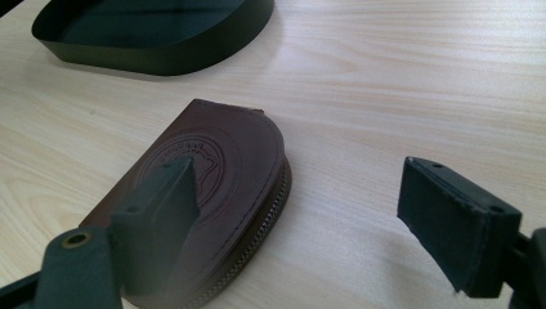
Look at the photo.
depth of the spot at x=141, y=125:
21.6 centimetres
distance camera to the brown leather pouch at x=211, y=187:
13.7 centimetres
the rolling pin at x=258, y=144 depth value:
Not found
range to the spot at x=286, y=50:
21.9 centimetres
